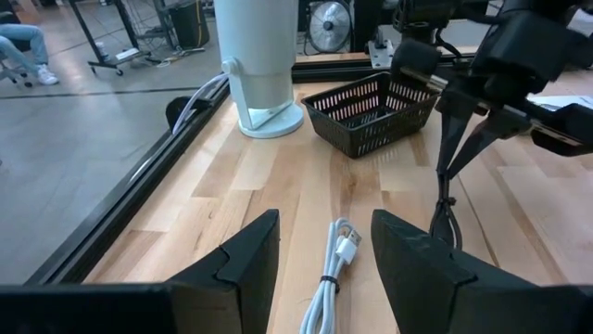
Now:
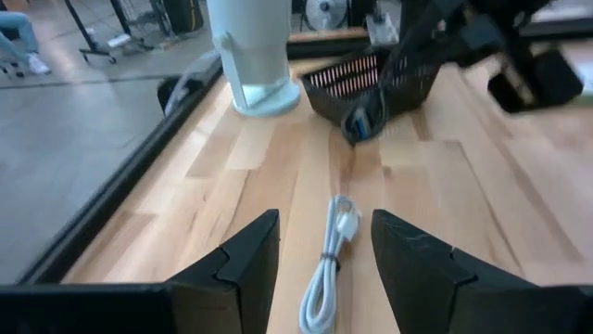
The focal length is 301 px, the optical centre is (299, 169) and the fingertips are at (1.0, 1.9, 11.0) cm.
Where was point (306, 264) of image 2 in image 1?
[306, 287]
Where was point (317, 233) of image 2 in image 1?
[318, 256]
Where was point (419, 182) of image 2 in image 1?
[416, 207]
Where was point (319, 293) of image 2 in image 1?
[318, 314]
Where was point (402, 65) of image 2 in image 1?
[402, 92]
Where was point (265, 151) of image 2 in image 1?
[269, 172]
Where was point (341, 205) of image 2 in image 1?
[341, 228]
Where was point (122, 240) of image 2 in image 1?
[130, 258]
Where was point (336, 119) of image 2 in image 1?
[338, 142]
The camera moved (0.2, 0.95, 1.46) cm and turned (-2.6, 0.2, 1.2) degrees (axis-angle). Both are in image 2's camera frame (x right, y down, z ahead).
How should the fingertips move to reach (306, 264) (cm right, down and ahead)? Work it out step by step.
In image 1: (306, 287)
Lens distortion: small
Without the rotation = (306, 287) rotated by (2.6, -0.2, -1.2) degrees = (307, 271)
Parallax in y = 271 - 264 = 7 px, too small to triangulate
Depth by eye ~ 24.4 cm
Right of the camera = (x - centre x) * depth / focal length = (306 - 299) * 24.4 / 301 = 0.6 cm
Down from the camera = (y - centre y) * depth / focal length = (264 - 169) * 24.4 / 301 = 7.7 cm
From the fingertips = (right, down, depth) - fingertips = (0.6, 7.7, 24.4) - (1.0, 1.9, 11.0) = (-0.4, 5.8, 13.4) cm
Is that point where the fingertips would close? no
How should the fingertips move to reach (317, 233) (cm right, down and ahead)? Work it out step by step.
In image 1: (318, 256)
Lens distortion: small
Without the rotation = (318, 256) rotated by (2.6, -0.2, -1.2) degrees = (318, 241)
Parallax in y = 241 - 233 = 8 px, too small to triangulate
Depth by eye ~ 26.6 cm
Right of the camera = (x - centre x) * depth / focal length = (317 - 299) * 26.6 / 301 = 1.6 cm
Down from the camera = (y - centre y) * depth / focal length = (233 - 169) * 26.6 / 301 = 5.7 cm
From the fingertips = (right, down, depth) - fingertips = (1.6, 5.7, 26.6) - (1.0, 1.9, 11.0) = (0.6, 3.8, 15.6) cm
Is that point where the fingertips would close? no
